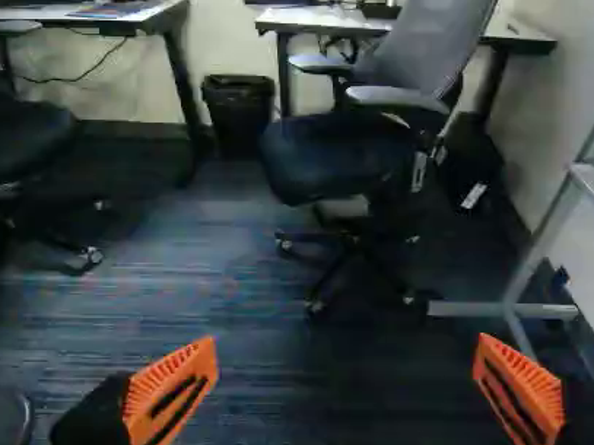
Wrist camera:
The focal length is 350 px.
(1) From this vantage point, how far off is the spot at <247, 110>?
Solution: Around 200.3 centimeters
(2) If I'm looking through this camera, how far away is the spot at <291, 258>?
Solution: Around 147.4 centimeters
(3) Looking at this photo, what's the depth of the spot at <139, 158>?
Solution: Around 219.2 centimeters
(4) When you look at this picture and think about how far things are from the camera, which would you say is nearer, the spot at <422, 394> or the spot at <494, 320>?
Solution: The spot at <422, 394>
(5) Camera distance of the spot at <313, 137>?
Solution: Around 116.7 centimeters
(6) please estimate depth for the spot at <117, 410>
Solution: Around 12.1 centimeters
